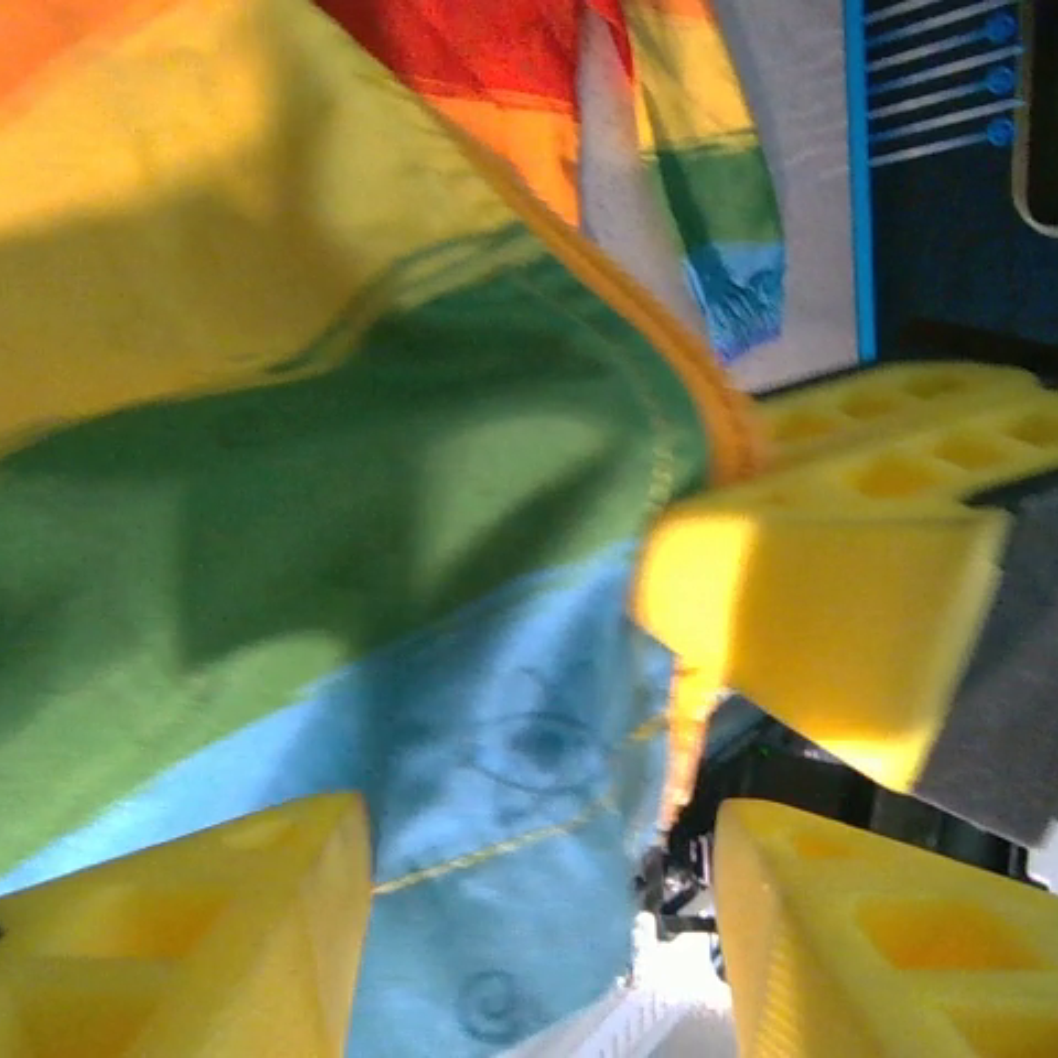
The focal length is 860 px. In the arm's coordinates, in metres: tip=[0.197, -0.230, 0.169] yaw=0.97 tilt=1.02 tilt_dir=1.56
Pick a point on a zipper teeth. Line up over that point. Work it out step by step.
Zipper teeth: pixel (737, 450)
Spot straight below the gripper: (448, 818)
Gap right in the image ≈ 0.026 m
Gap up in the image ≈ 0.045 m
Image right, in the arm's axes = (cos(yaw), sin(yaw)) = (cos(0.97), sin(0.97)) = (0.565, 0.825)
Image up, in the arm's axes = (-sin(yaw), cos(yaw)) = (-0.825, 0.565)
Move = gap right × image right + gap up × image up = 0.026 × (0.565, 0.825) + 0.045 × (-0.825, 0.565) = (-0.022, 0.047) m
New position = tip + move = (0.197, -0.230) + (-0.022, 0.047) = (0.175, -0.183) m
Length of the move = √((-0.022)² + 0.047²) = 0.052 m
Lined up before the move (within 0.02 m)? 0.052 ≥ 0.02, so no
